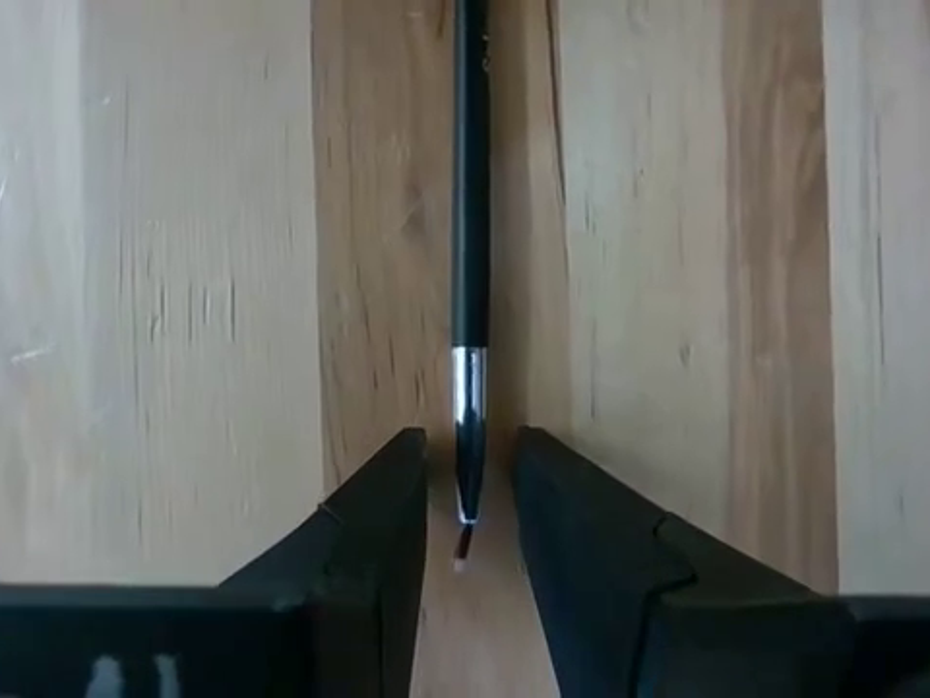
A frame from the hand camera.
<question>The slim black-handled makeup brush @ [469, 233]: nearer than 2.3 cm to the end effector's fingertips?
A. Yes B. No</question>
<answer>B.</answer>
